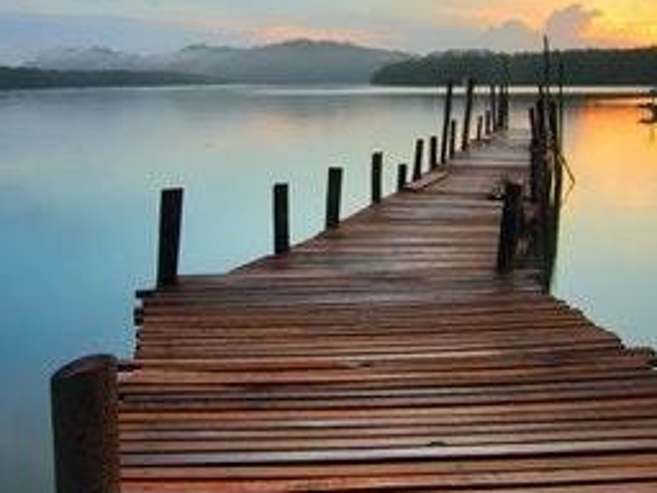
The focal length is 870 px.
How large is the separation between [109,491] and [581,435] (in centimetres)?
328

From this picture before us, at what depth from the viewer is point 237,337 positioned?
26.3ft

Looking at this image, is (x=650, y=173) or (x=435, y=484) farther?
(x=650, y=173)

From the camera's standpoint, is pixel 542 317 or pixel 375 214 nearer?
pixel 542 317

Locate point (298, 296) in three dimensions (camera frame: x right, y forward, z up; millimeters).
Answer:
(-352, 9803, -542)

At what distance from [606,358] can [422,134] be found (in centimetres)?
5669

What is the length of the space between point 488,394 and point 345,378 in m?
1.06

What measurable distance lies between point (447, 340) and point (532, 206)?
39.1 feet

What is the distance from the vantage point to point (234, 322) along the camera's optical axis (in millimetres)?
8597

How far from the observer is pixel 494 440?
562 centimetres

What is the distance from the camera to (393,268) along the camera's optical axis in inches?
452

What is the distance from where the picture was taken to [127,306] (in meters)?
16.6

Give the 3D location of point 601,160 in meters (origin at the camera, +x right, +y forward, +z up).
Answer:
(12.99, 43.59, 4.26)

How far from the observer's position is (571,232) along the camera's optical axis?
26.5 metres

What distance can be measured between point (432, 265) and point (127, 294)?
799 cm

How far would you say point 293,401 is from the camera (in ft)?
20.6

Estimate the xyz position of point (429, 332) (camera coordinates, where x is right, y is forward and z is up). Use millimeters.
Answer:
(898, 8244, -766)

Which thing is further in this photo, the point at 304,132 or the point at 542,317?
the point at 304,132

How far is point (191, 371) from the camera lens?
6870 millimetres

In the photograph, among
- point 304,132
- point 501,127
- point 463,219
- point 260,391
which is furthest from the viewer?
point 304,132

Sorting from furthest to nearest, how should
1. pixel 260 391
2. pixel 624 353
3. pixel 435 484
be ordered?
pixel 624 353
pixel 260 391
pixel 435 484

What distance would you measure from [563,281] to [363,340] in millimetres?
13739

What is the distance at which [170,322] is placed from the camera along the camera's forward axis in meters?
8.56
